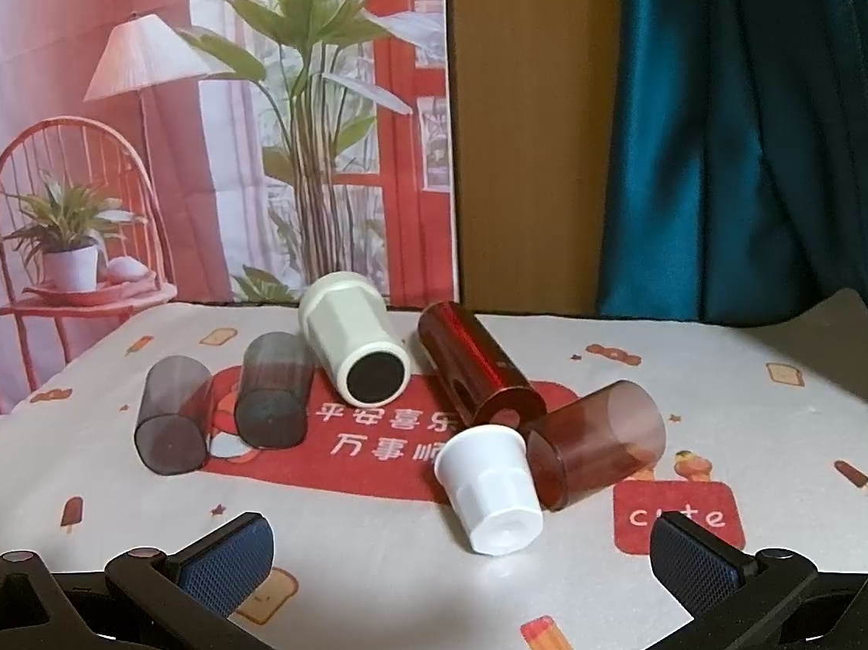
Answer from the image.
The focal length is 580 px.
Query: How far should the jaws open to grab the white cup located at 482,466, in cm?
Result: The white cup located at 482,466 has a width of 5.2 cm.
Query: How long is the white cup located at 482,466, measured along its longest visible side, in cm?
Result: The object referred to as the white cup located at 482,466 is roughly 8.4 cm long.
